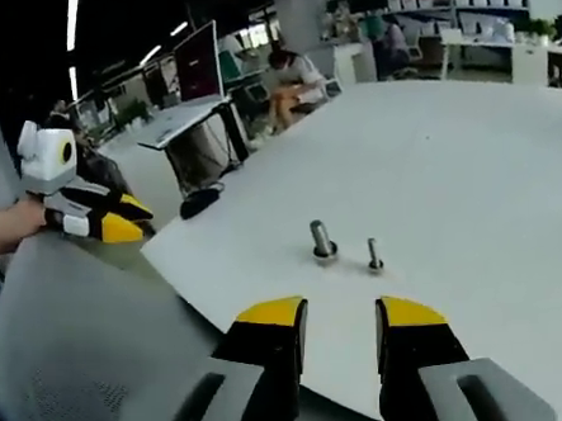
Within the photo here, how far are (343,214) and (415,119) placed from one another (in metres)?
0.432

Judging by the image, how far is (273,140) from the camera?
2.810ft

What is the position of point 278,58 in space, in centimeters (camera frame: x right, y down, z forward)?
(-6.9, -138.3, 220.0)

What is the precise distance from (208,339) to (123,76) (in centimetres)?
618.2

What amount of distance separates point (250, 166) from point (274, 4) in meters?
5.580

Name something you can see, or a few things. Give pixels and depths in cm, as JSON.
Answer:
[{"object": "thicker stud", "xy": [322, 241], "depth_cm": 35.6}, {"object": "thin stud", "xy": [373, 255], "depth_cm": 32.2}]

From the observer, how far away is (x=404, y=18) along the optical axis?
3.921m

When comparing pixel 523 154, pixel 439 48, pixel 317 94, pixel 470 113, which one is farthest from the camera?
pixel 439 48

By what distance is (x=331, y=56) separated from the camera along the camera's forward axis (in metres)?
2.773

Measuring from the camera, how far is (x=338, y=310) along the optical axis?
311 millimetres

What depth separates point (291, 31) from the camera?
4.827 m

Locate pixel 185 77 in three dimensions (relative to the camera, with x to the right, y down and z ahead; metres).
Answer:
(-0.380, -0.481, 0.884)

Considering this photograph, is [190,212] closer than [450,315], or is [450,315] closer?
[450,315]

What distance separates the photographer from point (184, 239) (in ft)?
1.828

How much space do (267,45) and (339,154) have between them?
546.1cm

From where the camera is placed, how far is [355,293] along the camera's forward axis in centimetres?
32.0

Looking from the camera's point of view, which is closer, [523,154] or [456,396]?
[456,396]

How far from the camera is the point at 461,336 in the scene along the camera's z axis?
0.217m
